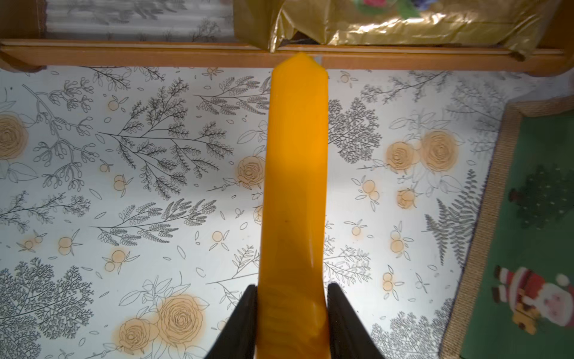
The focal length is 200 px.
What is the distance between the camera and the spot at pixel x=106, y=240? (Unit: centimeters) I'd say 18.3 cm.
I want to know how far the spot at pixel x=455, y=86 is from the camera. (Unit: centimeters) Looks like 20.7 cm.
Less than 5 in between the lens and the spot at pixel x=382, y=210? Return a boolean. False
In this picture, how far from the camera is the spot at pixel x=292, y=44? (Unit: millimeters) Somewhere near 164 mm.
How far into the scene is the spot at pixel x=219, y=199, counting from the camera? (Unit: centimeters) Approximately 18.9 cm.
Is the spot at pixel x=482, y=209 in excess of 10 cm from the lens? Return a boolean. True
